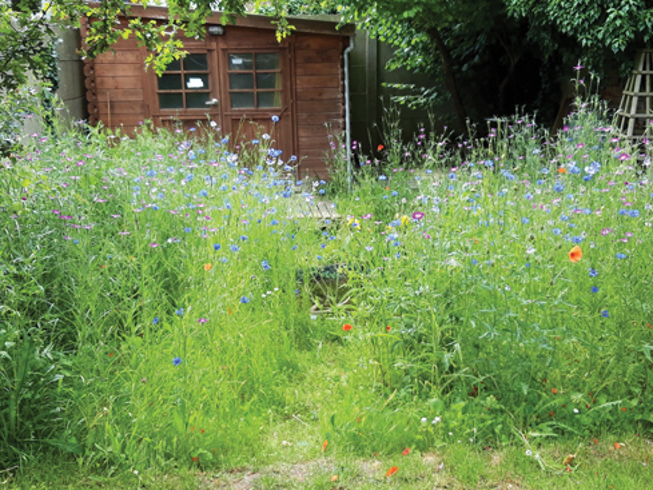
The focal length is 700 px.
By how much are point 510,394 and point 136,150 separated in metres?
3.88

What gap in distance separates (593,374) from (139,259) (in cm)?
238

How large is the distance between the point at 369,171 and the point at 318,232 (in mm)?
1712

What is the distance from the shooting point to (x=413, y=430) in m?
3.01

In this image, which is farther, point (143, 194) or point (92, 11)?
point (143, 194)

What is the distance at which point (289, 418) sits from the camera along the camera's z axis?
3333mm

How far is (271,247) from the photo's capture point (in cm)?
443

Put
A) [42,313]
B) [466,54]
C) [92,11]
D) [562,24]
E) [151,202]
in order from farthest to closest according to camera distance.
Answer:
[466,54]
[562,24]
[151,202]
[42,313]
[92,11]

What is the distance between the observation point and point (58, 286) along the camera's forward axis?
11.4ft

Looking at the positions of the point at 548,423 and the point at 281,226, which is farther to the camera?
the point at 281,226

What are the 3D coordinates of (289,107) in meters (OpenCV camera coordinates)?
(-0.47, -1.73, 8.81)

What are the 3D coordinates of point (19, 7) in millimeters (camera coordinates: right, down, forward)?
(-1185, -918, 2740)

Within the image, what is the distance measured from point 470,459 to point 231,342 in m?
1.31

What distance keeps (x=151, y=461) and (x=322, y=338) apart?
4.86 ft

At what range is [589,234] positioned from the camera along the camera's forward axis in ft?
11.4

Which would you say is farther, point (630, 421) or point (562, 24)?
point (562, 24)

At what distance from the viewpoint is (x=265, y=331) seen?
148 inches

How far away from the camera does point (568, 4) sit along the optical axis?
25.1 ft

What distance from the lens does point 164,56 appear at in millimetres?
3351

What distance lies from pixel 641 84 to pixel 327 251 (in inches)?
201

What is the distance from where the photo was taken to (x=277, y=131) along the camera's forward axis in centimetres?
892

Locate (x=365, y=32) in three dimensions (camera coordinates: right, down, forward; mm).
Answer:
(627, -3426, 11283)

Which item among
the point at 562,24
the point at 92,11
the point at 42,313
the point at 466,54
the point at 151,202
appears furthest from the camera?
the point at 466,54
